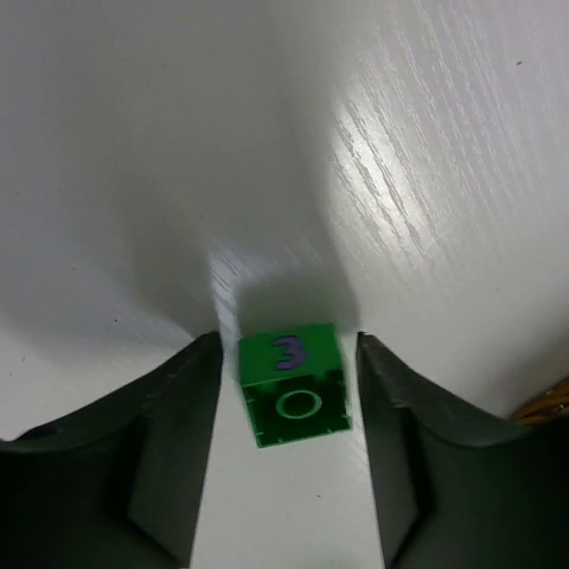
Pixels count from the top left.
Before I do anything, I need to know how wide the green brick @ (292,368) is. ~3.0 centimetres.
